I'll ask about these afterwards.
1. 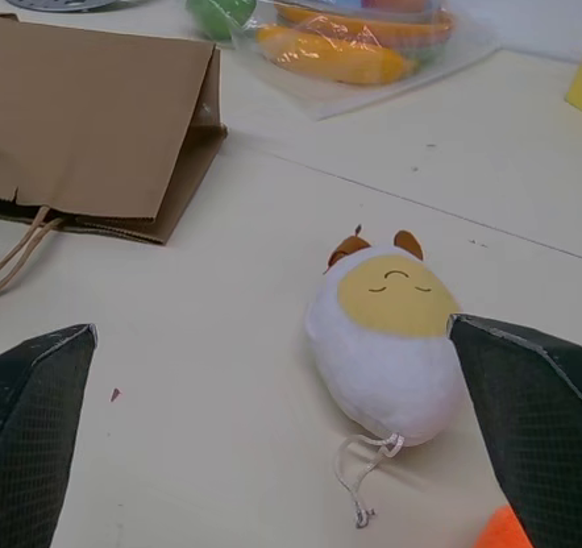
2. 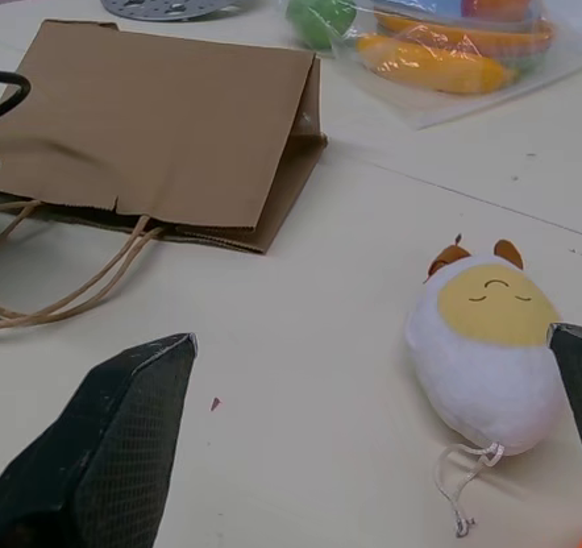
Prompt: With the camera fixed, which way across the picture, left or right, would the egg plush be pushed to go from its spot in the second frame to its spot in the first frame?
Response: left

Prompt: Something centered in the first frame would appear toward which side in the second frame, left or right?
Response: right

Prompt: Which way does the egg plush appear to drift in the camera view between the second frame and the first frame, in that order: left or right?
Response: left

